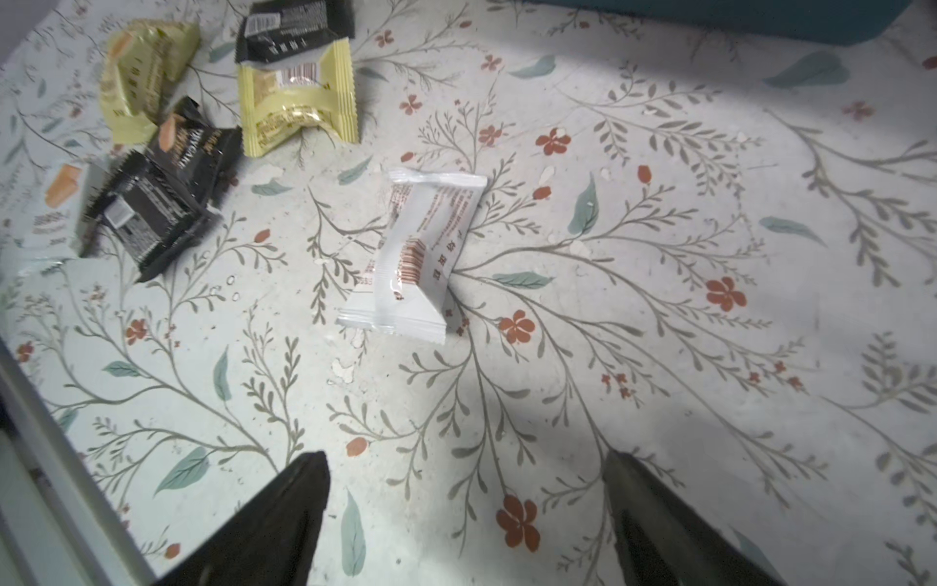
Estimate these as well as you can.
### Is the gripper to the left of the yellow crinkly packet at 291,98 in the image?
no

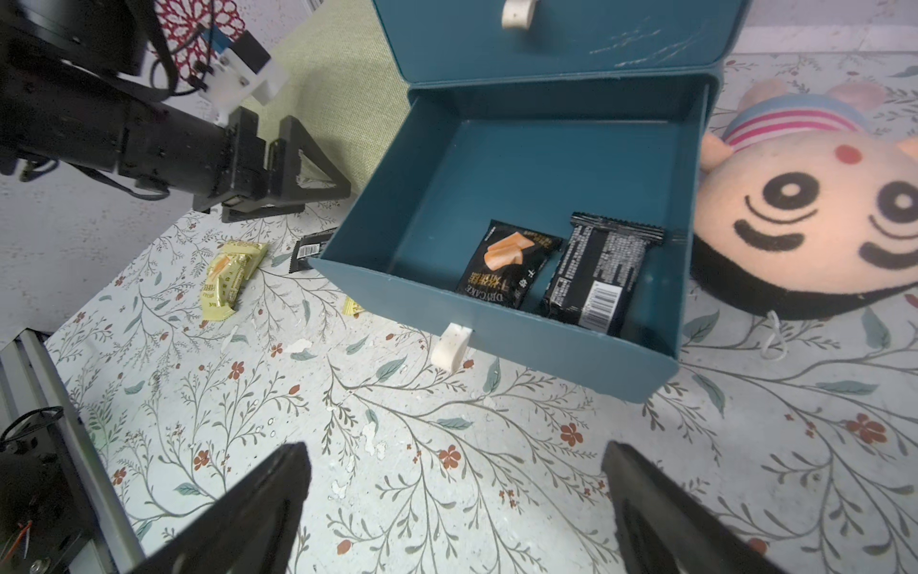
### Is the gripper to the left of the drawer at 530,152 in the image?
yes

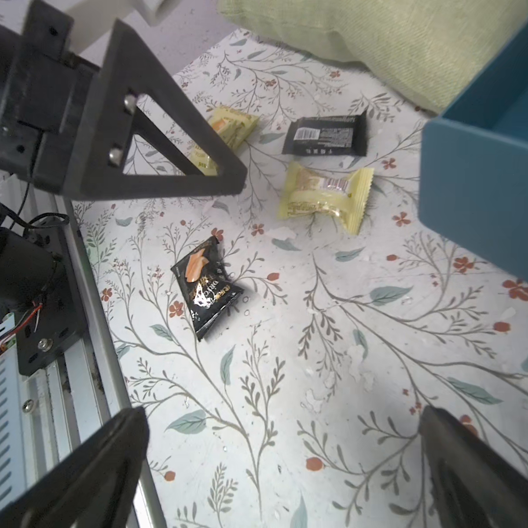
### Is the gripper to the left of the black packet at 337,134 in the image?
yes

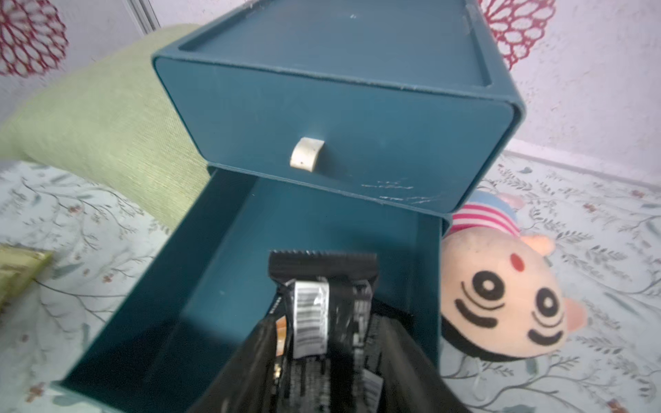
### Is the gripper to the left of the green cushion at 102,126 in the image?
no

